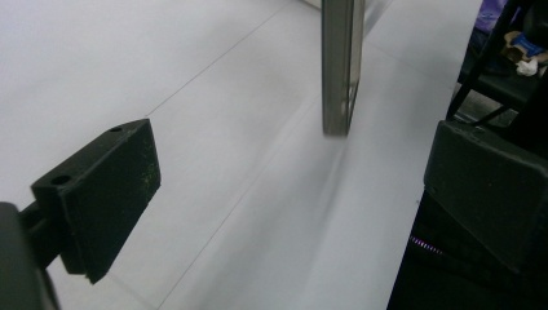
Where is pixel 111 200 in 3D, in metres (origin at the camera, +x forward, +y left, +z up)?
(0.068, 0.040, -0.011)

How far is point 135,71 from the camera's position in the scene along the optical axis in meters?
0.224

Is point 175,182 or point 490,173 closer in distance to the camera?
point 490,173

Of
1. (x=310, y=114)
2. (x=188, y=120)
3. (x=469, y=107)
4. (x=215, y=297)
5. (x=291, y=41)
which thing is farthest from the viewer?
(x=469, y=107)

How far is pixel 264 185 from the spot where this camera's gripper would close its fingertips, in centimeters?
8.9

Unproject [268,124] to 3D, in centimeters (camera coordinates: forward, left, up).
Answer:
(22.0, 0.5, 2.4)

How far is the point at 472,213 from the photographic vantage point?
0.067 metres

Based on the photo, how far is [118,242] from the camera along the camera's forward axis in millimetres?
72

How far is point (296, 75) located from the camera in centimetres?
25.5

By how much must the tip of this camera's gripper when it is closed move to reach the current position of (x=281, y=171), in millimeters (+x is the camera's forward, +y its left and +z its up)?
(93, 0, -16)

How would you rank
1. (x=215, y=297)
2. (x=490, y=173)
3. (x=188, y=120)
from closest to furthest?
(x=490, y=173) → (x=215, y=297) → (x=188, y=120)

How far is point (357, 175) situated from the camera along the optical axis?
211mm

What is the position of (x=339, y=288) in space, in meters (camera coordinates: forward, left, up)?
(0.166, -0.039, -0.079)

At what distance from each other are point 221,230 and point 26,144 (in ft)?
0.448

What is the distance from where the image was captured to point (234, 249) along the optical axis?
0.167 m

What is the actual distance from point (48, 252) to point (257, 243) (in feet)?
0.416

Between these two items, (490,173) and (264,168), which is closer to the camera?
(490,173)

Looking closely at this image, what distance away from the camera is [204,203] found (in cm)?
17.8

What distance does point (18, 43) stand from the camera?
0.218 m

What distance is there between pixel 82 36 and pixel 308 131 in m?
0.205

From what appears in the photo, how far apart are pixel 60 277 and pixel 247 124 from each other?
0.145 m

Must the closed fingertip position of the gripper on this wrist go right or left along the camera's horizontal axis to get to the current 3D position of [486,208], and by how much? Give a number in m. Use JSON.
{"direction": "right", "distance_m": 0.044}

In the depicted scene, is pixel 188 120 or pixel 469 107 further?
pixel 469 107

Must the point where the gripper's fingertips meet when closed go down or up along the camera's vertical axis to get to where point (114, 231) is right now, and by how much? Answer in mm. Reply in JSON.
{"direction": "down", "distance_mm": 24}

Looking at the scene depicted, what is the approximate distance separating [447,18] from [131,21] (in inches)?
15.01

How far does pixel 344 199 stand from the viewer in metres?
0.198

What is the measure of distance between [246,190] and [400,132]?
145mm
